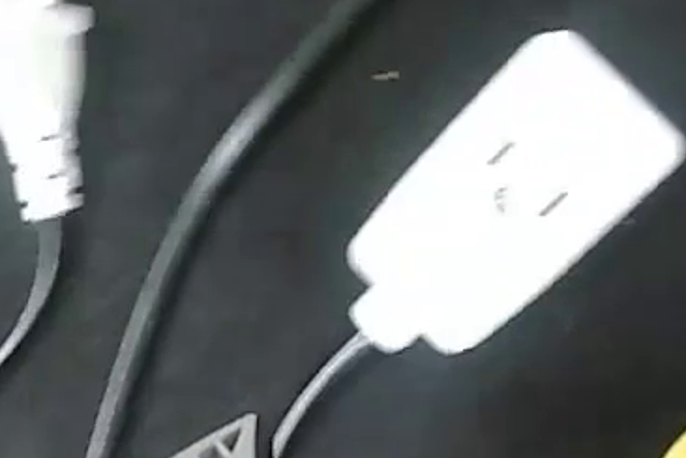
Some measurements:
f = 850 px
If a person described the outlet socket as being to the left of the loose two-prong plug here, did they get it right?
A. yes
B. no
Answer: B. no
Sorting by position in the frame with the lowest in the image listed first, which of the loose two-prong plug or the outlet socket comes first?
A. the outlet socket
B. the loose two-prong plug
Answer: A. the outlet socket
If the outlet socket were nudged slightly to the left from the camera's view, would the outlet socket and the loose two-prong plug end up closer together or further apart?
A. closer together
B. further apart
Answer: A. closer together
